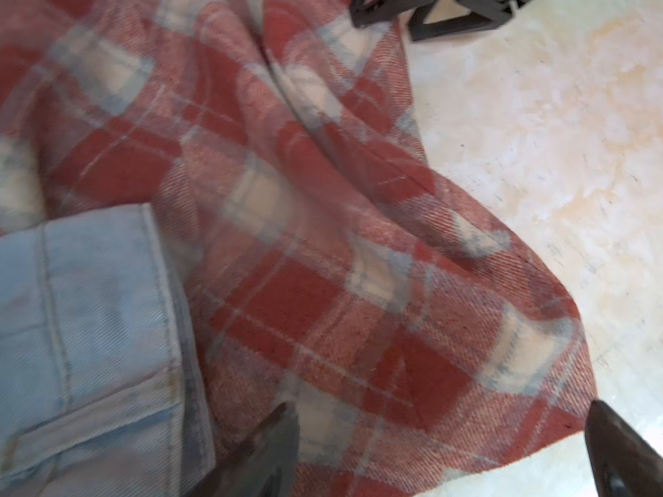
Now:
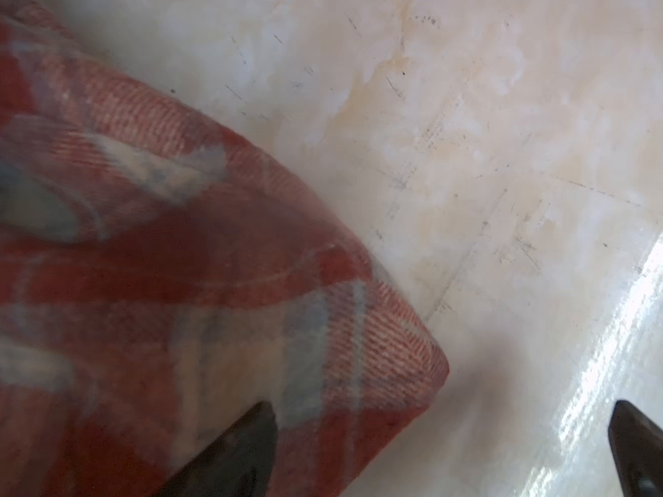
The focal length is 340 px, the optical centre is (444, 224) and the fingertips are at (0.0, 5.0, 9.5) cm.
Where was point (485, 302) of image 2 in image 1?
[631, 372]
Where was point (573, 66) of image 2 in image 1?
out of view
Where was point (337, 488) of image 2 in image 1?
[518, 456]
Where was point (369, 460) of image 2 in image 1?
[544, 446]
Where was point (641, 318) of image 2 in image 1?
out of view
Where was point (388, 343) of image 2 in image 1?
[585, 368]
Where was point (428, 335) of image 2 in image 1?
[594, 375]
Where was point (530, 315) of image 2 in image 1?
[660, 396]
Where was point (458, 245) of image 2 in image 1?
[622, 326]
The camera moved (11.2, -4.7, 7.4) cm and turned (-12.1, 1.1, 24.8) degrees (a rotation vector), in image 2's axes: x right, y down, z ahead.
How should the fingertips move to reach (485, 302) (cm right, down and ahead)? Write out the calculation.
Match in image 1: (631, 372)
Lens distortion: small
With the camera's turn undone = (631, 372) rotated by (12.1, -1.1, -24.8) degrees = (643, 210)
Disparity in x = 643 − 485 = 158 px
Pixels from centre = 643 − 444 = 199 px
Depth = (focal length × move right − pixels from centre × move ahead) / disparity = (340 × 11.2 − 199 × 7.4) / 158 = (3808 − 1472.6) / 158 = 2335.4 / 158 = 14.8 cm
Right of the camera ≈ 1.8 cm
Down from the camera ≈ 3.2 cm
From the fingertips = (right, down, depth) − fingertips = (1.8, 3.2, 14.8) − (0.0, 5.0, 9.5) = (1.8, -1.8, 5.3) cm
Between the fingers? no
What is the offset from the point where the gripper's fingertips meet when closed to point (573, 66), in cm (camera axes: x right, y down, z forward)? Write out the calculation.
Match in image 1: out of view, so can't triangulate
Depth by eye ≈ 16.8 cm
Right of the camera ≈ 6.4 cm
Down from the camera ≈ -7.3 cm
From the fingertips = (right, down, depth) − fingertips = (6.4, -7.3, 16.8) − (0.0, 5.0, 9.5) = (6.4, -12.3, 7.3) cm
Between the fingers? no
